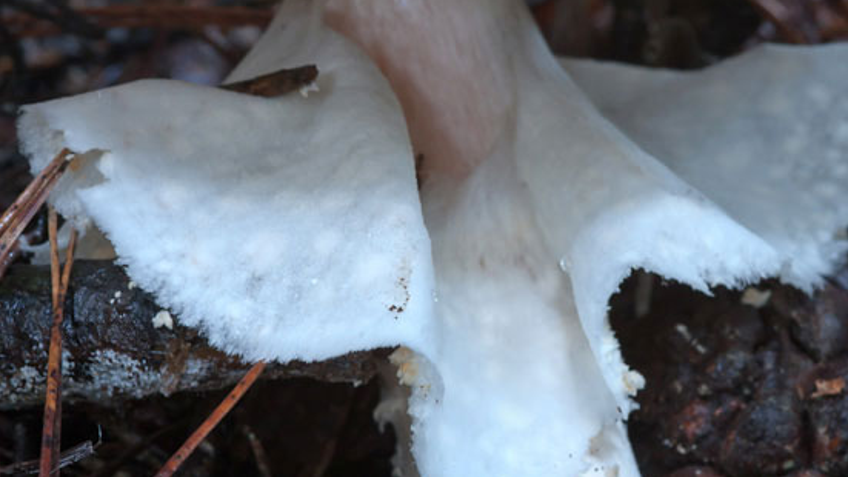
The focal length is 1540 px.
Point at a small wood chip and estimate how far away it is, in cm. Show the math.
Pixel: (276, 82)
Endpoints: (220, 86), (319, 73)
Size in the image = sqrt((319 - 220)**2 + (86 - 73)**2) = 100 px
Physical size ~ 1.2 cm
Distance from the camera = focal length * physical size / size in the image = 1540 * 1.2 / 100 = 18.5 cm
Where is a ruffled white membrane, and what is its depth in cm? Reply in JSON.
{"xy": [494, 228], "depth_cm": 18.4}
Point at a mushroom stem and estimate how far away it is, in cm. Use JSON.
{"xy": [491, 254], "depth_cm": 18.3}
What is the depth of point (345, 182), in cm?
17.1
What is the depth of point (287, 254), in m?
0.17
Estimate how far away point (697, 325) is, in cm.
19.8
